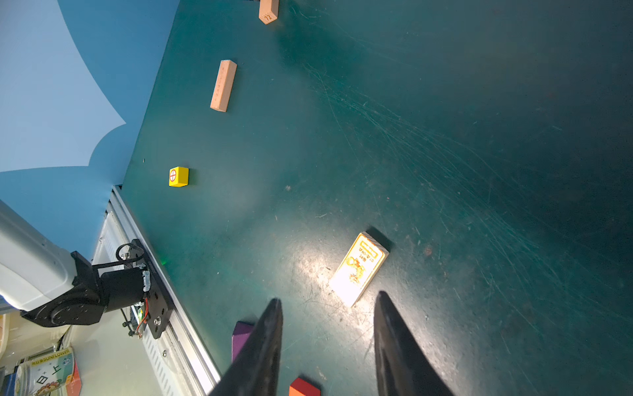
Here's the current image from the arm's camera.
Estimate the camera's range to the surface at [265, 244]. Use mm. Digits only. 289
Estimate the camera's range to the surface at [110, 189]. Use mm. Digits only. 597
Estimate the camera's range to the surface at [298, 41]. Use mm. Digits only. 299
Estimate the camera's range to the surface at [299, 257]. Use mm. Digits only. 259
